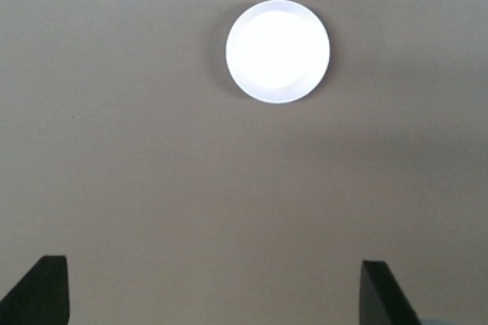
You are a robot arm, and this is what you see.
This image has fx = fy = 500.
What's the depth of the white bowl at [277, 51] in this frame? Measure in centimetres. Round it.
The white bowl at [277, 51] sits about 61 centimetres away.
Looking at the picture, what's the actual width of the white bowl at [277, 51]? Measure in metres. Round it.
I'd estimate 0.12 metres.
